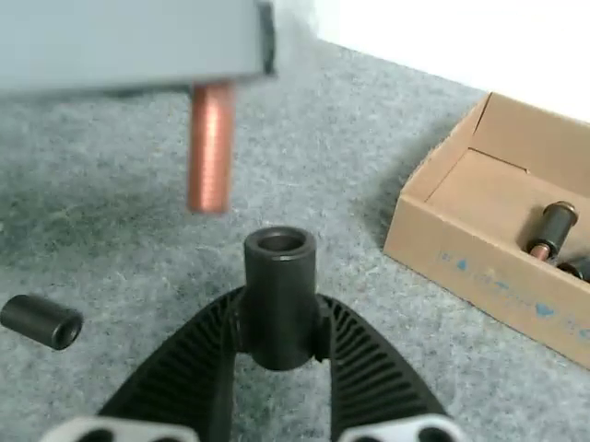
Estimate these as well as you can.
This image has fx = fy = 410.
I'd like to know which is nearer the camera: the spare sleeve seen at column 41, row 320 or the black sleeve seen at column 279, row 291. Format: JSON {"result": "black sleeve"}
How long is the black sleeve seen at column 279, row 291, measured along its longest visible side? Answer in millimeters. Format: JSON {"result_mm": 39}
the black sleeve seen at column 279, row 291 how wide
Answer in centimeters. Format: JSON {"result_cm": 2}
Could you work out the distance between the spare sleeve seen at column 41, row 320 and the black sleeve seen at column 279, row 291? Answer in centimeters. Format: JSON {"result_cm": 16}
